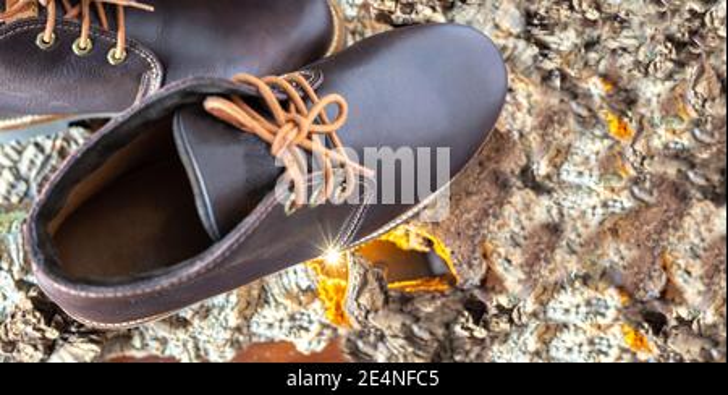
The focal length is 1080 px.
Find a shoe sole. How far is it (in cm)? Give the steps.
Location: (348, 250)
Edges: (93, 327), (490, 133)
Size in pixels = sqrt((490 - 93)**2 + (327 - 133)**2) = 442 px
Physical size ~ 28.1 cm
Distance from the camera = focal length * physical size / size in pixels = 1080 * 28.1 / 442 = 68.7 cm
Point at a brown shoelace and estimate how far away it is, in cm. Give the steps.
Location: (295, 131)
Edges: (233, 78), (355, 183)
Size in pixels = sqrt((355 - 233)**2 + (183 - 78)**2) = 161 px
Physical size ~ 8.8 cm
Distance from the camera = focal length * physical size / size in pixels = 1080 * 8.8 / 161 = 59.0 cm
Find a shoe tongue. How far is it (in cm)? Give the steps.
Location: (222, 169)
Edges: (191, 106), (245, 216)
Size in pixels = sqrt((245 - 191)**2 + (216 - 106)**2) = 123 px
Physical size ~ 6.6 cm
Distance from the camera = focal length * physical size / size in pixels = 1080 * 6.6 / 123 = 58.0 cm
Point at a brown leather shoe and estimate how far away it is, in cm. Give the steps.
Location: (232, 186)
Edges: (34, 267), (503, 70)
Size in pixels = sqrt((503 - 34)**2 + (267 - 70)**2) = 509 px
Physical size ~ 28.8 cm
Distance from the camera = focal length * physical size / size in pixels = 1080 * 28.8 / 509 = 61.1 cm
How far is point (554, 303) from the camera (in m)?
0.769
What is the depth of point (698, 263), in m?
0.775
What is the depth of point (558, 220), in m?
0.758
